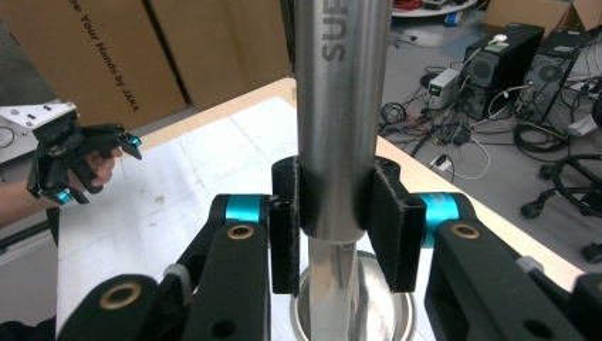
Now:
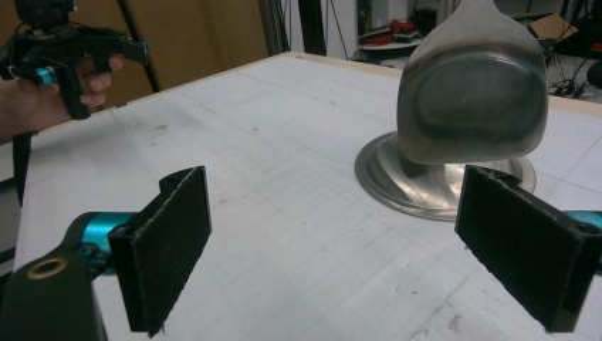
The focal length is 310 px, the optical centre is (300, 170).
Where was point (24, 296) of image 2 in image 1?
on the gripper
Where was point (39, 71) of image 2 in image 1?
[60, 196]
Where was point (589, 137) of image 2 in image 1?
hidden
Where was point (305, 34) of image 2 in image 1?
hidden
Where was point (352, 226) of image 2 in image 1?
out of view
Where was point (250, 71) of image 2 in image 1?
[243, 119]
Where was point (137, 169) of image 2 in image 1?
[138, 257]
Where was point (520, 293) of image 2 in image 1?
on the gripper
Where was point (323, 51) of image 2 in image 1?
hidden
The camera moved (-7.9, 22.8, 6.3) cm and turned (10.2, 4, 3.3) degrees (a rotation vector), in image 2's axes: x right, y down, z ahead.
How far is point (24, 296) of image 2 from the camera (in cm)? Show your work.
In image 1: it moves with the camera, so can't triangulate
Estimated depth ≈ 5.1 cm
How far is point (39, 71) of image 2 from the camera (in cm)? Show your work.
In image 1: (60, 196)
Lens distortion: small
Without the rotation = (60, 196) rotated by (-10.2, -4, -3.3) degrees = (17, 273)
Shift in y = 273 - 71 = 202 px
Pixels from centre = 273 - 170 = 103 px
Depth = (focal length × move down - pixels from centre × move ahead) / shift = (310 × 22.8 - 103 × 6.3) / 202 = (7068 - 648.9) / 202 = 6419.1 / 202 = 31.8 cm
